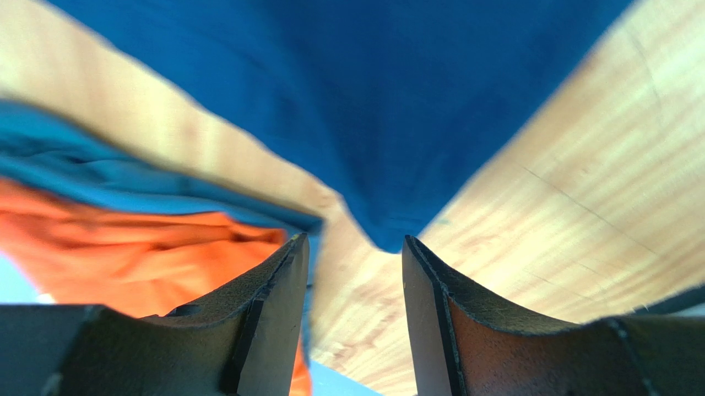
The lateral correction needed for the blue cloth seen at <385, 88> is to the right.
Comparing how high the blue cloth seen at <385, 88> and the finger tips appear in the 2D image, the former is higher.
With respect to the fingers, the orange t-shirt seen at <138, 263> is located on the left.
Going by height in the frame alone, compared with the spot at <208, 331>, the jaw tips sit higher.
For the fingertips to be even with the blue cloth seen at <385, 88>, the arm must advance 4 cm.
